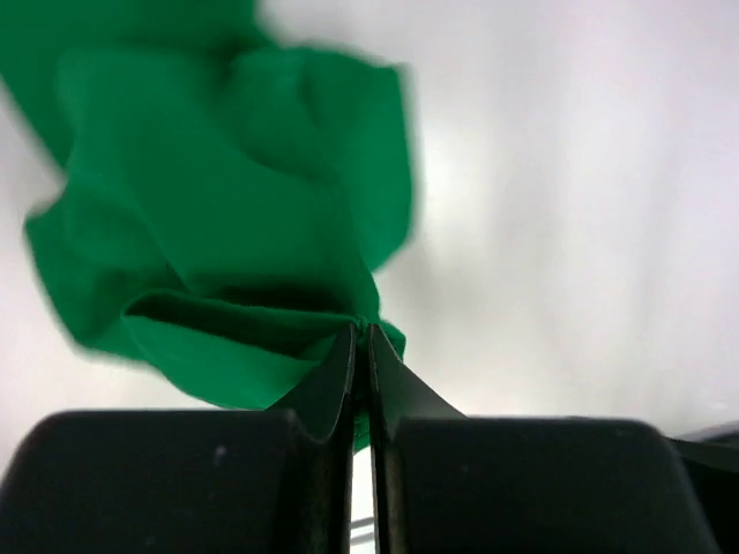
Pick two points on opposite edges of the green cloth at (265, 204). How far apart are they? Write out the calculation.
True size ≈ 21.5 cm
Edges: (53, 204), (410, 204)
Size in the image = 410 − 53 = 357 px
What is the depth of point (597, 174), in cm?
35.6
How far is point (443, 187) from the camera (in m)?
0.329
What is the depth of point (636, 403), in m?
0.449
